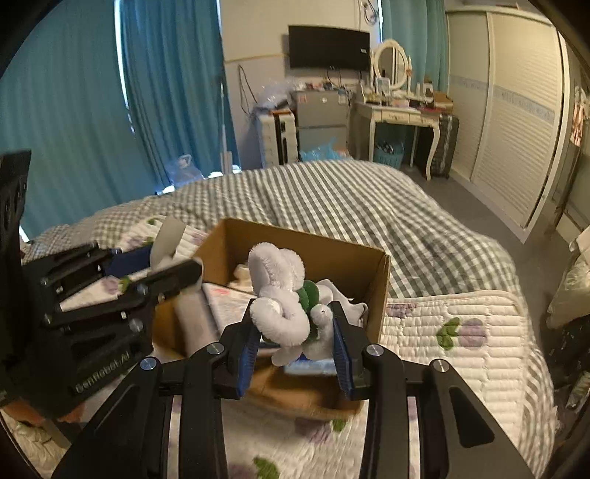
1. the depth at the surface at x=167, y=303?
Roughly 21.0cm.
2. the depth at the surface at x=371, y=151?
Roughly 173.2cm.
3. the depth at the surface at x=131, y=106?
Roughly 134.5cm.
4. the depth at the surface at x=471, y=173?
Roughly 168.9cm.
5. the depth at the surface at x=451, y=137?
Roughly 161.9cm.
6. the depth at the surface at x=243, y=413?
Roughly 21.3cm.
